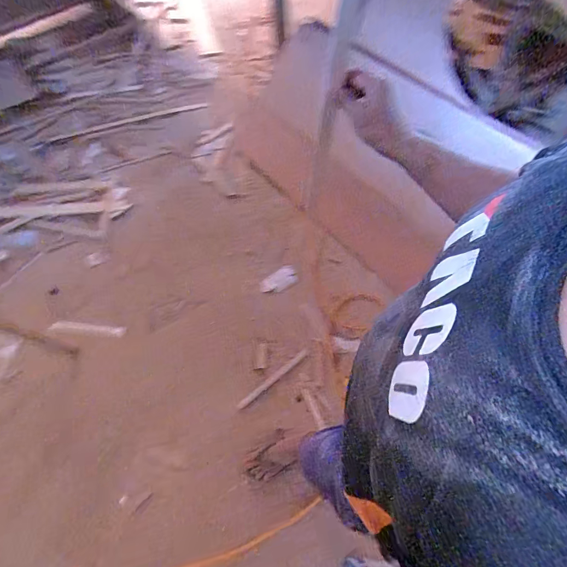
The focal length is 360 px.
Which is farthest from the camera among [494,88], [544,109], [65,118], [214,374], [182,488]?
[65,118]

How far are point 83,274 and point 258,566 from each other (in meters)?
1.385

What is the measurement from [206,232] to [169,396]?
2.722 feet

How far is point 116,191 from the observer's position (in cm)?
187.5

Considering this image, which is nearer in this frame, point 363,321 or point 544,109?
point 363,321

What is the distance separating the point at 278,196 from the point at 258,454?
111.5cm

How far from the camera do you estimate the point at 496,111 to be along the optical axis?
6.450 feet

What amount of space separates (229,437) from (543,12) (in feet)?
8.455

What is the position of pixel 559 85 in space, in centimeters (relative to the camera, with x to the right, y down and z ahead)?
(148.6, -106.5, 195.4)

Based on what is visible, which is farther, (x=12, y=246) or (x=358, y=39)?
(x=12, y=246)

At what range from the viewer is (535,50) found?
1919 millimetres

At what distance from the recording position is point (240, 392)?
57.15 inches

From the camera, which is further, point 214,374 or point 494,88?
point 494,88

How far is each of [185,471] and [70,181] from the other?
5.481 feet

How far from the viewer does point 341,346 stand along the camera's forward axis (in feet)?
4.847

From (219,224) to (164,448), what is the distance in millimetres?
1068

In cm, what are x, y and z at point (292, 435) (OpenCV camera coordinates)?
(3.5, 56.3, 134.8)

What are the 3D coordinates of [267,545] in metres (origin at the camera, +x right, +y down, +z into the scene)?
(-0.053, 0.877, 1.219)

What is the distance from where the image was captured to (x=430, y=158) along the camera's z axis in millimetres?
1973

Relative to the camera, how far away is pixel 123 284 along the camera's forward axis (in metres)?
1.667

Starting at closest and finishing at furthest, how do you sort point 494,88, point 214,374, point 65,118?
point 214,374
point 494,88
point 65,118

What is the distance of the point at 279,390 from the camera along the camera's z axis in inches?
56.37

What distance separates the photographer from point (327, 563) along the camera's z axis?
48.34 inches
